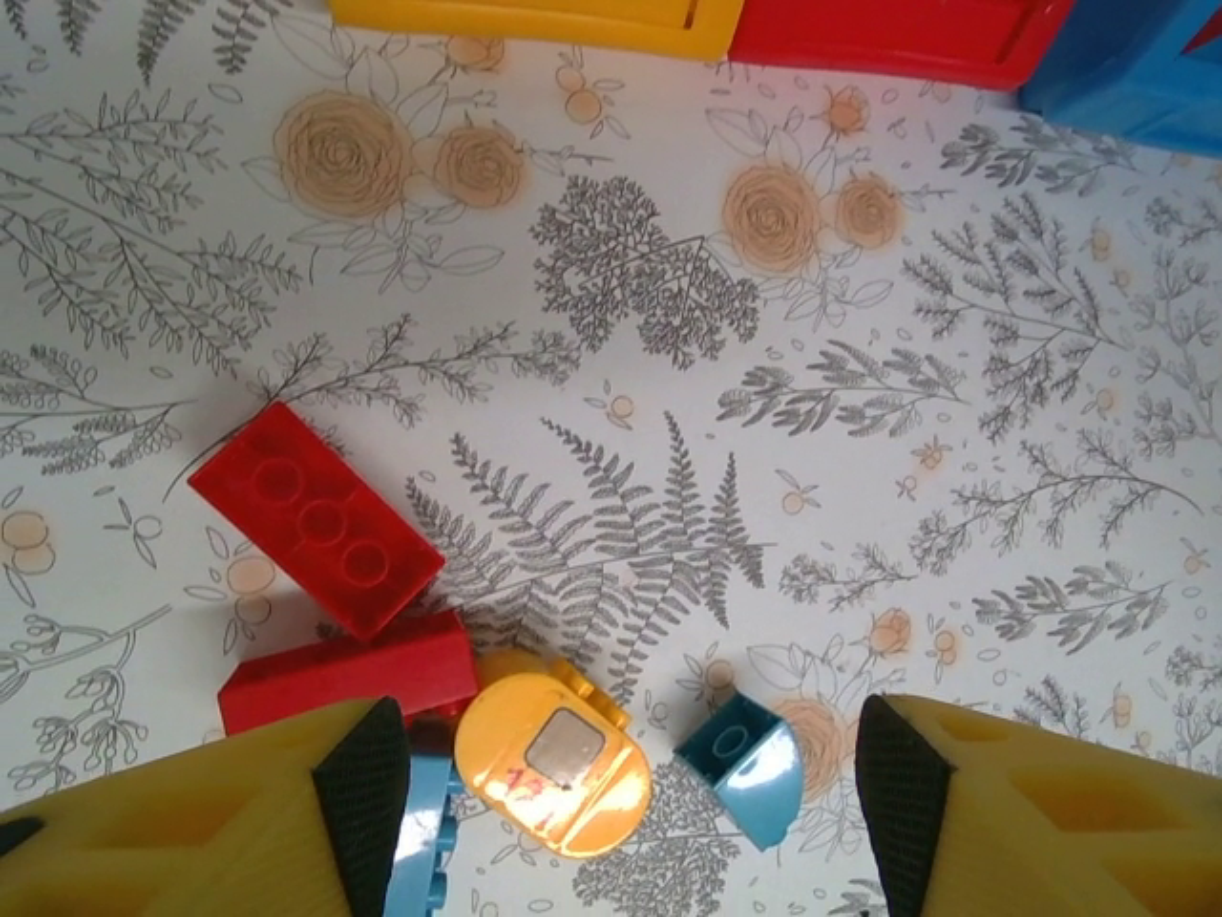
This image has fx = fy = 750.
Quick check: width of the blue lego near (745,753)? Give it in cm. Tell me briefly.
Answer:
It's about 4.0 cm across.
